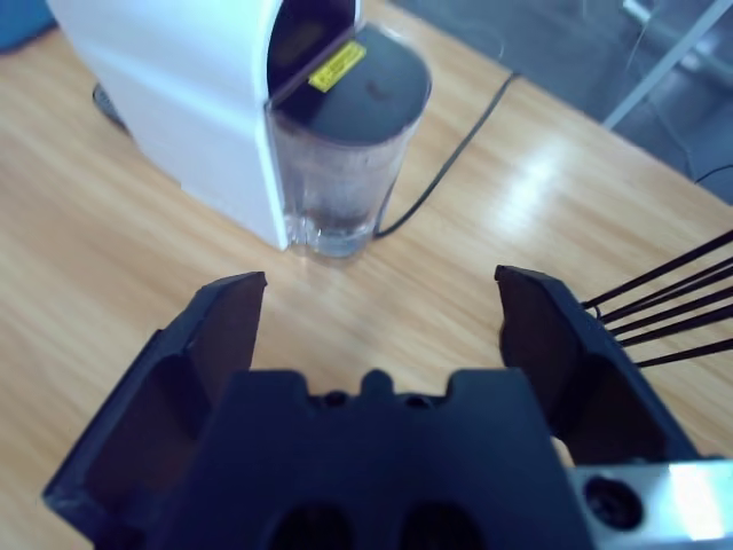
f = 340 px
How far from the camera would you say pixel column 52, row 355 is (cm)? 27.2 centimeters.
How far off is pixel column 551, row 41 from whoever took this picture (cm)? 186.8 centimeters.
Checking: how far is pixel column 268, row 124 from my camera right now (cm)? 19.7 centimeters.
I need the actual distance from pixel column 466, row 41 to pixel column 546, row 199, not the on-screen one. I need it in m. 1.784 meters.
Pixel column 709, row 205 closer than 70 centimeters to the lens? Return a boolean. True
